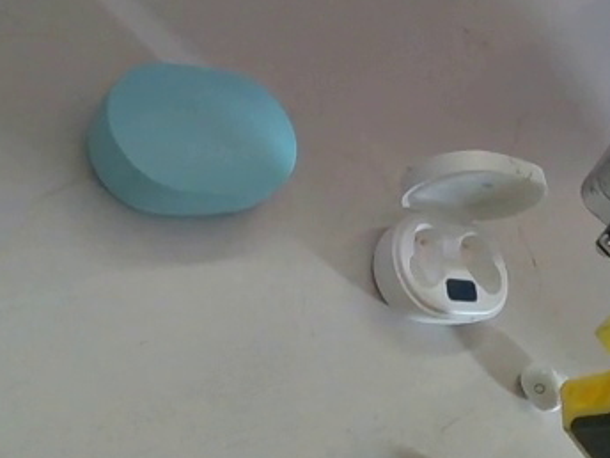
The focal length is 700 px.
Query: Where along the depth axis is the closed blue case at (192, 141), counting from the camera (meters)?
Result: around 0.20 meters
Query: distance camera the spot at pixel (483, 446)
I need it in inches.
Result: around 10 inches
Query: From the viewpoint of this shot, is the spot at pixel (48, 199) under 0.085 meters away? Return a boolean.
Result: false
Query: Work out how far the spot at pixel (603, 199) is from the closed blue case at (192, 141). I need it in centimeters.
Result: around 11 centimeters
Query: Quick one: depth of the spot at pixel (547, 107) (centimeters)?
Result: around 36 centimeters
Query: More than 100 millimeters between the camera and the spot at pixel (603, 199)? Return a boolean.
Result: true
